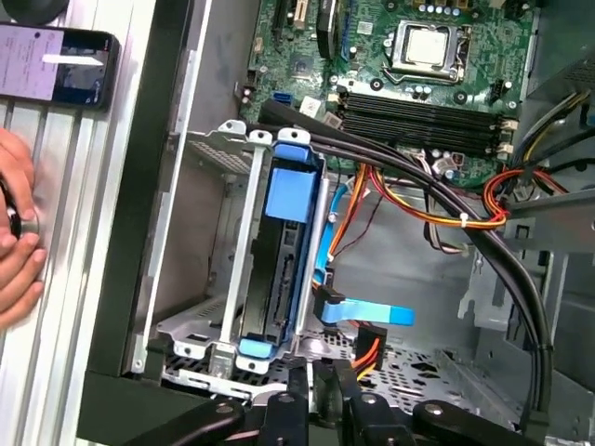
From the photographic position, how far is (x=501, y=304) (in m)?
0.28

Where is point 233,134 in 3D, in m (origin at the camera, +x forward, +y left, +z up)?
(0.202, 0.035, 0.051)

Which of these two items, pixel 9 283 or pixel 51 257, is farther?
pixel 51 257

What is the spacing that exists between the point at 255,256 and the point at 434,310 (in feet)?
0.70

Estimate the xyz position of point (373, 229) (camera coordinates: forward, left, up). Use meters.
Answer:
(0.348, -0.071, -0.002)

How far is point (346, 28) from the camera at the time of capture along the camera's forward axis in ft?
1.08

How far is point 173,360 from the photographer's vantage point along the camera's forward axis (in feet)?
0.66

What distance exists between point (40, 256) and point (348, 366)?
37.0cm

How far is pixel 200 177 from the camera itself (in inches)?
11.36

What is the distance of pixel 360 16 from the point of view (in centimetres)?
33.9

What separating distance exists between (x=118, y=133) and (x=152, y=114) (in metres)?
0.22

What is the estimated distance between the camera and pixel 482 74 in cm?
32.6

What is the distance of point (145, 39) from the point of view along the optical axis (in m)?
0.38

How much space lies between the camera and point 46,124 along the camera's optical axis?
0.39 metres

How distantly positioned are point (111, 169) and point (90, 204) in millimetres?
43

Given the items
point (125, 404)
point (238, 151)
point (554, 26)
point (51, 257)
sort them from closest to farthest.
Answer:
point (125, 404) < point (238, 151) < point (554, 26) < point (51, 257)

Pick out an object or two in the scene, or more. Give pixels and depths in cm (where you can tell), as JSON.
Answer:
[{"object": "blue flat cable", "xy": [372, 315]}, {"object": "metal drive cage", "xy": [218, 280], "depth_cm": 35.5}, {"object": "disk", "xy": [284, 199], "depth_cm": 19.6}, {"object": "phone", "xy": [60, 78], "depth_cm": 37.3}]

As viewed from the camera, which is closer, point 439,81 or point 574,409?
point 574,409
